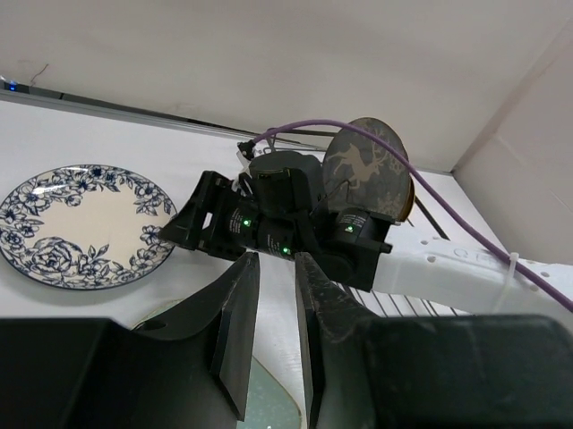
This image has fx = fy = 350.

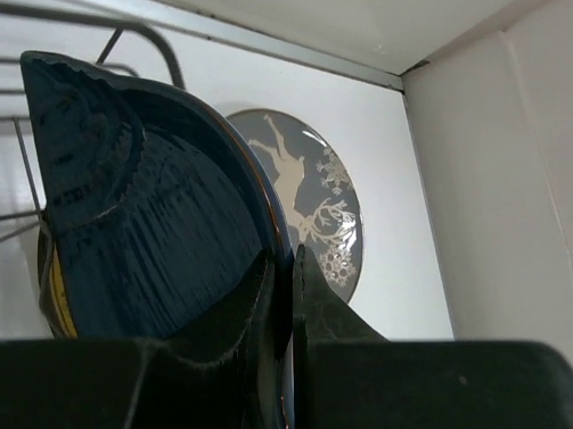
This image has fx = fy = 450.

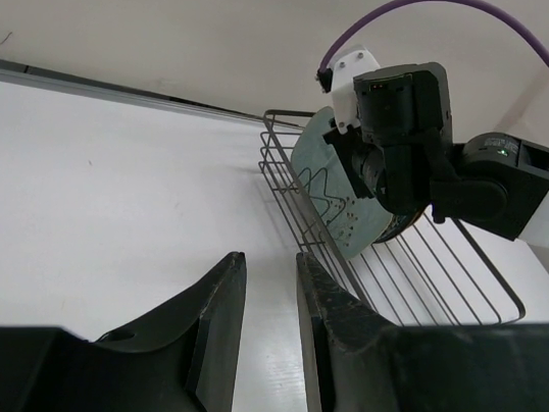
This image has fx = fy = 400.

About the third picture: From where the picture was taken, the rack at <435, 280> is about 66 centimetres away.
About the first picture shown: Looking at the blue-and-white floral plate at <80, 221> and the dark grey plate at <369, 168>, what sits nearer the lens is the blue-and-white floral plate.
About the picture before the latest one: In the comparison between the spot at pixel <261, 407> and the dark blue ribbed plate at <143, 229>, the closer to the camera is the spot at pixel <261, 407>.
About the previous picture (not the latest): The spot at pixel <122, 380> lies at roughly 3 centimetres from the camera.
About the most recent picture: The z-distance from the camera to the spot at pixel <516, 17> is 81 centimetres.
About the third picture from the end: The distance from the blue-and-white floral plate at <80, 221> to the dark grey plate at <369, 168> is 44 centimetres.
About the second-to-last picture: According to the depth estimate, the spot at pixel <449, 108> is 67 centimetres from the camera.
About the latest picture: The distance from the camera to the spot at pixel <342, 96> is 39 centimetres.
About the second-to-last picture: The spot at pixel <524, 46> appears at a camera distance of 58 centimetres.
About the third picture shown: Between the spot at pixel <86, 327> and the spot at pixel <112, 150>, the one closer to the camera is the spot at pixel <86, 327>.
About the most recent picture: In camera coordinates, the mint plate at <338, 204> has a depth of 57 centimetres.
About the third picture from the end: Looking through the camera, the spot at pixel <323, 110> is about 81 centimetres away.
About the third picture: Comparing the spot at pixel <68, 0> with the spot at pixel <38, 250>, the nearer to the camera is the spot at pixel <38, 250>.
